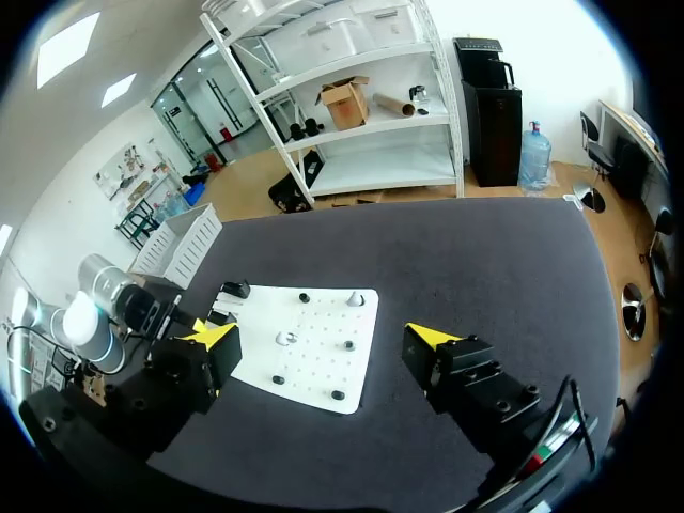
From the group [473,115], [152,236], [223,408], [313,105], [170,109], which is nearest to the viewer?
[223,408]

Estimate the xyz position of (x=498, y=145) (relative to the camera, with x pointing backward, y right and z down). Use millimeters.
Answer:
(-1014, 1070, -654)

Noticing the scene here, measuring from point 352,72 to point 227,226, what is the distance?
1.438 meters

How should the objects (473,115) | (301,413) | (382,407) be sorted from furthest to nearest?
(473,115)
(301,413)
(382,407)

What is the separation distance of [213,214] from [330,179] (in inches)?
51.55

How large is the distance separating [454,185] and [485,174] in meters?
0.258

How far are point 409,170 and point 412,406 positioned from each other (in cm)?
152.9

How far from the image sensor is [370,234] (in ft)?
1.189

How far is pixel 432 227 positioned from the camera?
32.3 centimetres

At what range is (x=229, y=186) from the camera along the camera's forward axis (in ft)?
10.124

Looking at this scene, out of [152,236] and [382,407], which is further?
[152,236]

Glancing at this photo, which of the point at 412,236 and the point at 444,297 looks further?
the point at 412,236

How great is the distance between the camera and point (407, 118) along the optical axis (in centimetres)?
104.1

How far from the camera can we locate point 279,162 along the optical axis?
111.86 inches

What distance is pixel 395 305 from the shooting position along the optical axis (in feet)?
0.881

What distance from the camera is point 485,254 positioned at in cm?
25.6

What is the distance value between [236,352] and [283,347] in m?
0.197

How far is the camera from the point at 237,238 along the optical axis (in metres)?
0.516

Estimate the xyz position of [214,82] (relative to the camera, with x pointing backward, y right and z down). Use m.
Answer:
(-2.650, -1.919, -2.796)

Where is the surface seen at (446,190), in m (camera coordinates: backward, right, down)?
(-1.402, 0.824, -0.413)

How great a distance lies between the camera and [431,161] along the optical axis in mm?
1427

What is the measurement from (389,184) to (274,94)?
0.957 meters

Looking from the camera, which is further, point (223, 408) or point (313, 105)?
point (313, 105)
